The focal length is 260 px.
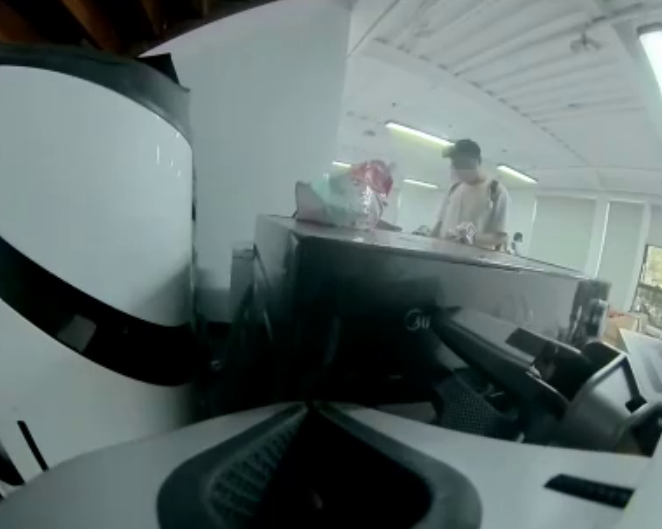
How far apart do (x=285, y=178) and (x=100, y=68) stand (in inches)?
55.37

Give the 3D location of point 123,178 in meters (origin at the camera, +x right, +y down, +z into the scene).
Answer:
(-0.237, -0.102, 0.245)

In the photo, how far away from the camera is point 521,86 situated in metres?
2.198

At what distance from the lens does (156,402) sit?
30.6 centimetres

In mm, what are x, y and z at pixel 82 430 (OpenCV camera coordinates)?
(-312, 214, 218)

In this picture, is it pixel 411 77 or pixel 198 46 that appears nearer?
pixel 198 46

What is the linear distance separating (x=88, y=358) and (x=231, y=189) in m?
1.391

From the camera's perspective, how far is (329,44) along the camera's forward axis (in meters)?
1.458

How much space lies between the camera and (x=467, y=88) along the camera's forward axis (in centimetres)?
251.7

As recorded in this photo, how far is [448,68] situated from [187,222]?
10.009ft

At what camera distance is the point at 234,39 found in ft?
4.048

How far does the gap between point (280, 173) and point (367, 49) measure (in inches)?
57.12

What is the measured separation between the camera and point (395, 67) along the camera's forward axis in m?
2.371

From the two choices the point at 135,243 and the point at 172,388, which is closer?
the point at 135,243

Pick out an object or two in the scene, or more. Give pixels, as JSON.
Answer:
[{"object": "person", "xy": [467, 189]}]

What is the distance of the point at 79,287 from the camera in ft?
0.734

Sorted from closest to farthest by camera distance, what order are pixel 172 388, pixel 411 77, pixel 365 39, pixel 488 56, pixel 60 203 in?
1. pixel 60 203
2. pixel 172 388
3. pixel 365 39
4. pixel 488 56
5. pixel 411 77

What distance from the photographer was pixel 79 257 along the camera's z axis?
221 millimetres
